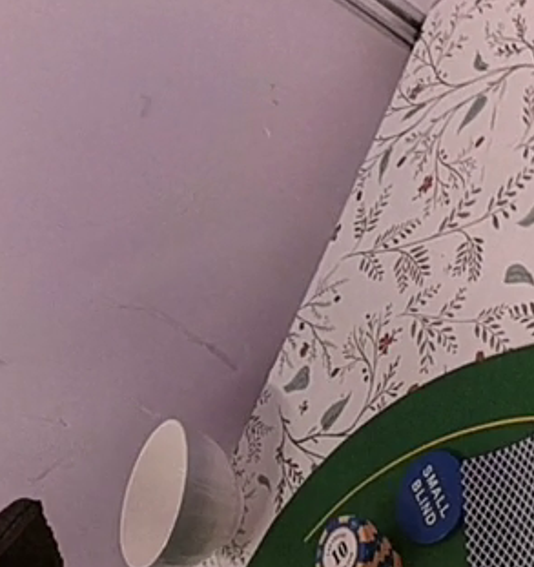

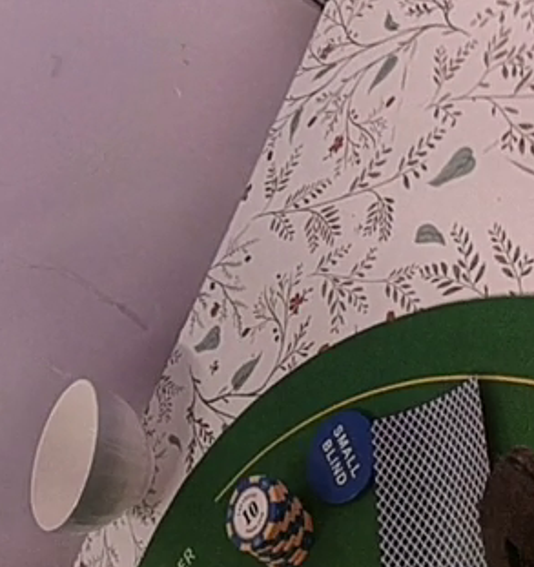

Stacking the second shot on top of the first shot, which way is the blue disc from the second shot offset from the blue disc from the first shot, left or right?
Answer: Left
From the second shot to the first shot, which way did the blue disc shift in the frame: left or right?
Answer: Right
